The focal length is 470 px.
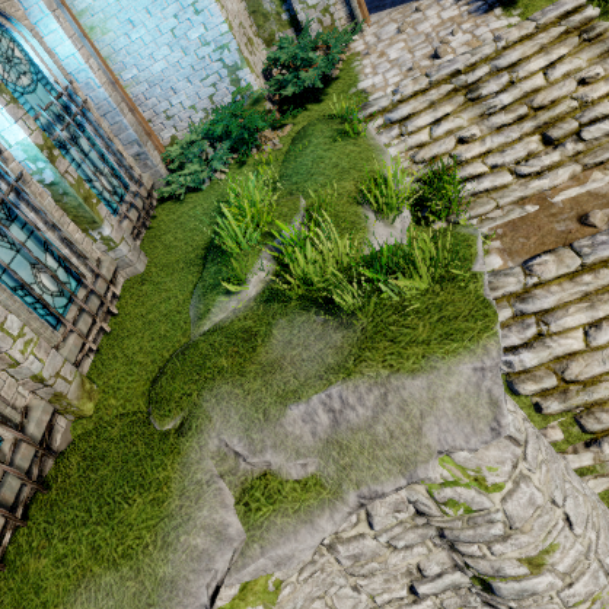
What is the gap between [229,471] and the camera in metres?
4.82

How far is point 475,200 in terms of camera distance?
890 centimetres

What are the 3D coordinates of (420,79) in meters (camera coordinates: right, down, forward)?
(2.30, -4.62, 9.69)

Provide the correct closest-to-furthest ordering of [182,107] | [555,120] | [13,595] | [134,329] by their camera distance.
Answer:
[13,595] → [134,329] → [555,120] → [182,107]

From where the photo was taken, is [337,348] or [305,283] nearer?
[337,348]

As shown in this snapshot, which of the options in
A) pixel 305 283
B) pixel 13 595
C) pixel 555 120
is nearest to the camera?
pixel 13 595

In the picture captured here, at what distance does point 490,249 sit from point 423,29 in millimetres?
5907

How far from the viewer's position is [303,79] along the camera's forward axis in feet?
32.2

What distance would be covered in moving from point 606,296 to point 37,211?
8.66 meters

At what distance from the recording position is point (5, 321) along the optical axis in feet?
17.0

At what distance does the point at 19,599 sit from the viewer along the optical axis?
4.27 meters

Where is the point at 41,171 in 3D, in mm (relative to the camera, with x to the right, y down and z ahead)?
(-4119, -2088, 6742)

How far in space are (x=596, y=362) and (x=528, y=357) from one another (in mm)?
855

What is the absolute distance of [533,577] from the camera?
5036 mm

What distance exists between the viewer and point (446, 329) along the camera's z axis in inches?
178

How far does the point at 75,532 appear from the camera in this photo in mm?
4588

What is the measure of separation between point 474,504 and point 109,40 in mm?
10417

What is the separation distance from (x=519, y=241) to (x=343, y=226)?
368 cm

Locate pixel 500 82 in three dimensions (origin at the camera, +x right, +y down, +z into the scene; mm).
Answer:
(3615, -4202, 9115)

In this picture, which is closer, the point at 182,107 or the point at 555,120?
the point at 555,120

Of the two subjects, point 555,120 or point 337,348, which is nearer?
point 337,348

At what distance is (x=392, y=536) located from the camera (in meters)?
4.79

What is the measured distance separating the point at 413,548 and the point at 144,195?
8010mm
